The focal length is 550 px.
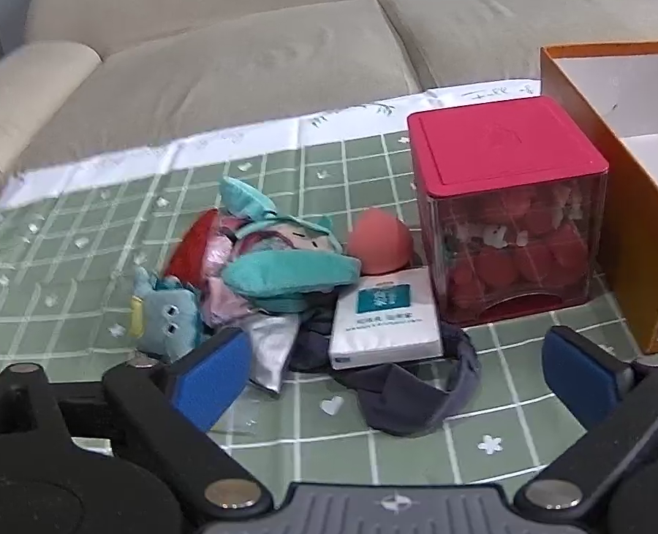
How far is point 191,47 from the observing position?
103.1cm

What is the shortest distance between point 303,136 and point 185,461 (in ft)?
1.98

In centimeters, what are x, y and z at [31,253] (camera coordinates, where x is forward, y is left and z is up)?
(56.9, 34.8, 0.6)

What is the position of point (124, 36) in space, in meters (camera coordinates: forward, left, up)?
(1.233, 0.535, 0.563)

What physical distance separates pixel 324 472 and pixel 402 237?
0.18 meters

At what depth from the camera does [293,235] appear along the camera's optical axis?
0.46 meters

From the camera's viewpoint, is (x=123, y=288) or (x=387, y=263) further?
(x=123, y=288)

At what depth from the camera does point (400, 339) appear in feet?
1.14

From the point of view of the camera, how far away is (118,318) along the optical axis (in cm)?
46.0

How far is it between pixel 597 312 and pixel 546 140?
0.427ft

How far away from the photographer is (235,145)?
2.188 feet

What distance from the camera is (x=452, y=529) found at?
0.187 feet

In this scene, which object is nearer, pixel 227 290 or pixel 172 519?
pixel 172 519

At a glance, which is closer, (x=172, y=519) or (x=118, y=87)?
(x=172, y=519)

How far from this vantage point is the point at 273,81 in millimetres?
800

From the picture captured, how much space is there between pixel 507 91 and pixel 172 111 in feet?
1.63

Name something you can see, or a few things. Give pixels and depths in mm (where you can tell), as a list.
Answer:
- red-lidded clear box (507, 215)
- teal plush (287, 269): 394 mm
- beige sofa (262, 61): 865 mm
- green checked tablecloth (50, 244): 579 mm
- dark cloth band (415, 394)
- peach-coloured soft ball (382, 237): 411 mm

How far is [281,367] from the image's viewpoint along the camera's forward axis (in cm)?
37.1
